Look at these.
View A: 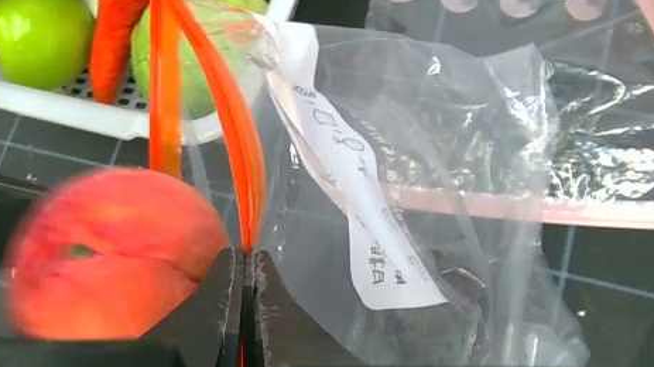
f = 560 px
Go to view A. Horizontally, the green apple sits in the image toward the left.
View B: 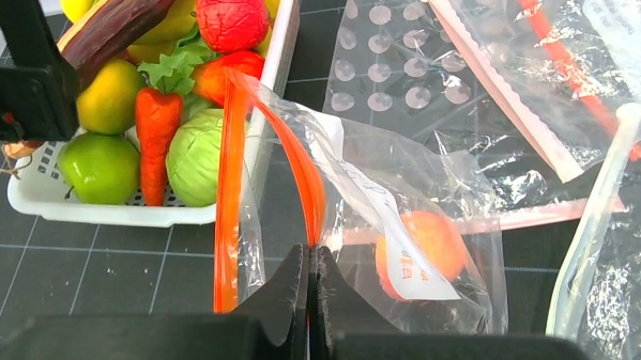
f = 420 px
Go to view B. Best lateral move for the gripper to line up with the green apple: left.
